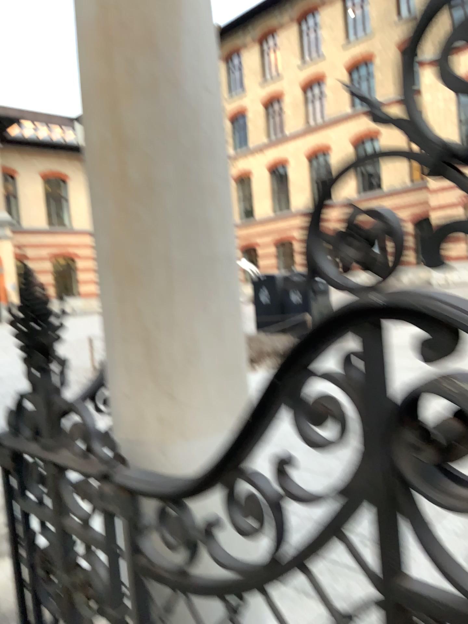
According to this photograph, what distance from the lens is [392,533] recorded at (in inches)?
23.6

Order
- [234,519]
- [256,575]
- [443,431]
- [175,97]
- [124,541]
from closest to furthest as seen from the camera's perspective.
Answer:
[443,431] < [256,575] < [234,519] < [124,541] < [175,97]

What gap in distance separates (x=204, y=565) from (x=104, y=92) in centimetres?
107

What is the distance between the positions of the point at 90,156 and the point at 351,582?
2177 mm

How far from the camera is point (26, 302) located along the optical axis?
3.91 feet

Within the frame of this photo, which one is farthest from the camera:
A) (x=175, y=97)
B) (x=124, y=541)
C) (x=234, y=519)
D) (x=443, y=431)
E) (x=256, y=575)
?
(x=175, y=97)

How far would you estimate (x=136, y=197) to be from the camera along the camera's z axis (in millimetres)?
1271

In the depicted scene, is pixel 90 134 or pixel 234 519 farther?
pixel 90 134

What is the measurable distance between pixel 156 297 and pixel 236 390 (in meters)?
0.31

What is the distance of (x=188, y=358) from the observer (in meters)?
1.28

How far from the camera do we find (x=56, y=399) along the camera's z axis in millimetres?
1177

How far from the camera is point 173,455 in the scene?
4.25 ft

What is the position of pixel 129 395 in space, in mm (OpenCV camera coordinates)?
(-262, 226, 1319)

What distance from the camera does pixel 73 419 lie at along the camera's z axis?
1.12 m

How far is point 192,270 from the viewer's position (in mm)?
1277

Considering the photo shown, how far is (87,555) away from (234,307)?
656 millimetres

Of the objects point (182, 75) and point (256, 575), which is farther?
point (182, 75)

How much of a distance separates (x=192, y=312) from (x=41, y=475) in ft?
1.78

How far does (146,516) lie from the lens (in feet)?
3.19

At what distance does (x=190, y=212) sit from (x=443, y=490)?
0.90 m

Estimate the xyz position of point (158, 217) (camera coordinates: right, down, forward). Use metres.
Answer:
(-0.18, -0.21, 1.26)

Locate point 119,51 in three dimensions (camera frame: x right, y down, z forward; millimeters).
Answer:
(-274, -613, 1261)

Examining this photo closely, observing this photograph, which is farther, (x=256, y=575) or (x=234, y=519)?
(x=234, y=519)
